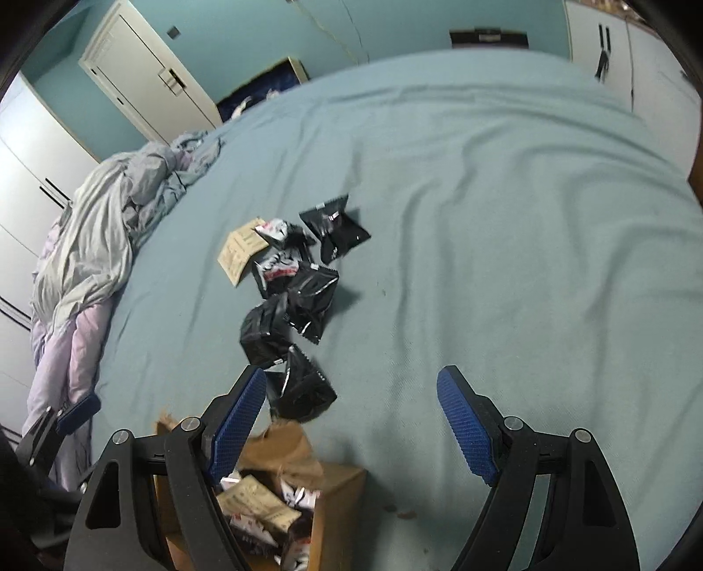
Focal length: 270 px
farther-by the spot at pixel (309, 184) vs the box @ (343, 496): 21.5 centimetres
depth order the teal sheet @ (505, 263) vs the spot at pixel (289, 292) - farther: The spot at pixel (289, 292)
